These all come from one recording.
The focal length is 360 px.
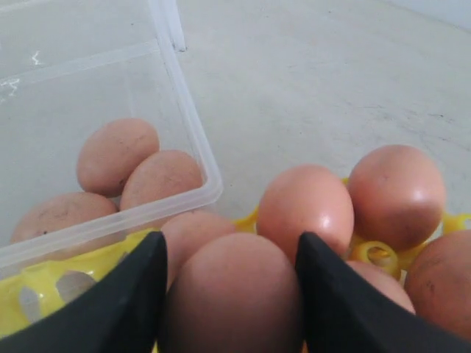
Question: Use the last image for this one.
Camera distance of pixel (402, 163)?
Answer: 0.160 meters

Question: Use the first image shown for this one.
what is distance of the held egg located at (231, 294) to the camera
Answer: 0.089 meters

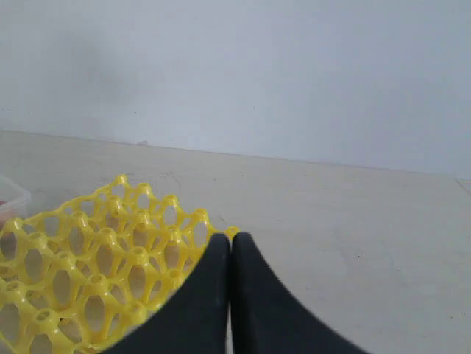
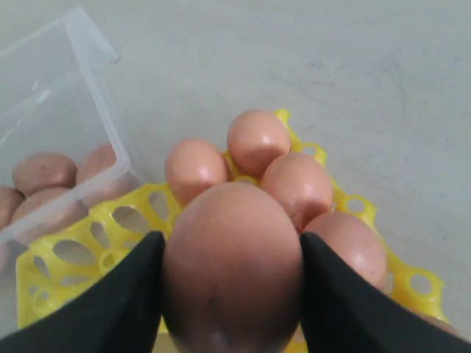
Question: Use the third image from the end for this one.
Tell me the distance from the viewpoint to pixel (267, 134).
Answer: 0.276 meters

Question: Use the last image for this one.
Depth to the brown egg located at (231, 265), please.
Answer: 0.086 meters

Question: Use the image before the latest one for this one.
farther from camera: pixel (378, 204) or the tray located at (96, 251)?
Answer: pixel (378, 204)

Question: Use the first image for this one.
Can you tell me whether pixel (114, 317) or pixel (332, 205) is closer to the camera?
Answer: pixel (114, 317)

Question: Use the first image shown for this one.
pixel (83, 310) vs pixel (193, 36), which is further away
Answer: pixel (193, 36)

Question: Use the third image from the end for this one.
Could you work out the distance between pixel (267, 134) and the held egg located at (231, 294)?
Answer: 0.196 meters

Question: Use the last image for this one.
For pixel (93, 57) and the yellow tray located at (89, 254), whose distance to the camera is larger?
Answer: pixel (93, 57)

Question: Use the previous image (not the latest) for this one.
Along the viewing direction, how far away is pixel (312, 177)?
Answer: 0.640 meters

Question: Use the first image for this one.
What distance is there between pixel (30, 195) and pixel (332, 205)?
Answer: 0.214 meters

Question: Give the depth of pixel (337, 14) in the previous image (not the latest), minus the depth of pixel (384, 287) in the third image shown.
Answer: 0.399 meters

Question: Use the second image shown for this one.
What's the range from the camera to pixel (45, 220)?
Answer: 0.435 meters

